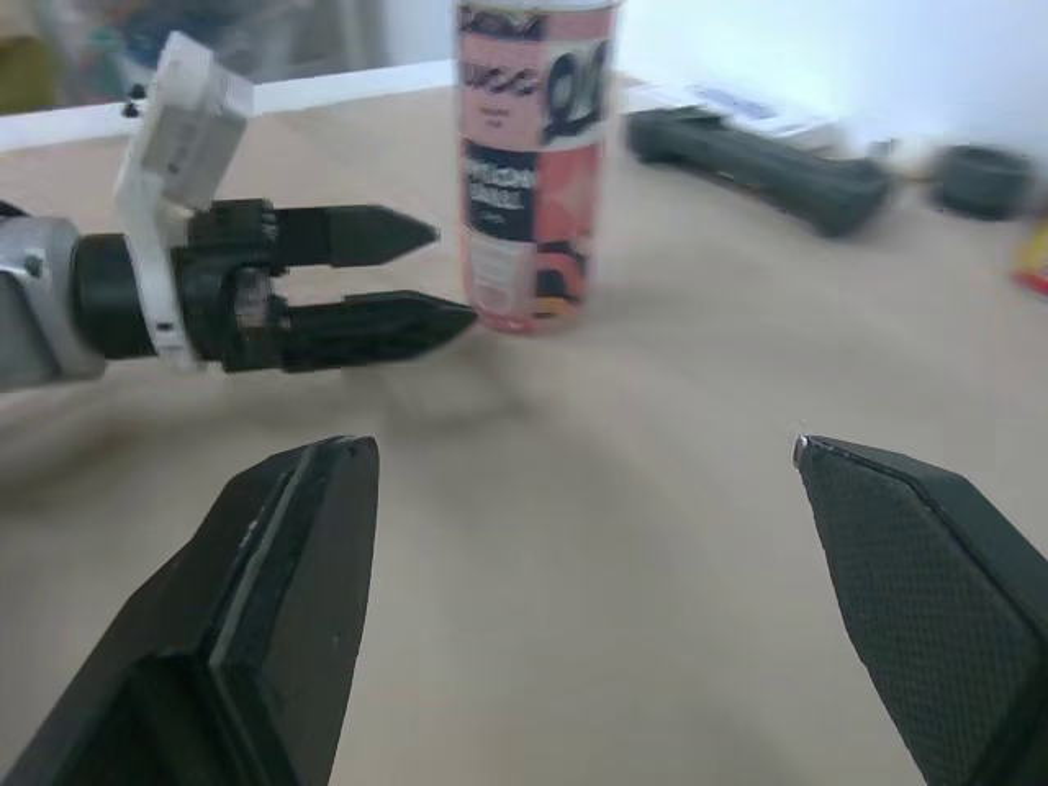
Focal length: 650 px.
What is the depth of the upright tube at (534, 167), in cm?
29.5
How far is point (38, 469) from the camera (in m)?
0.25
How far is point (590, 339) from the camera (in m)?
0.33
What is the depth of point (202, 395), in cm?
28.8
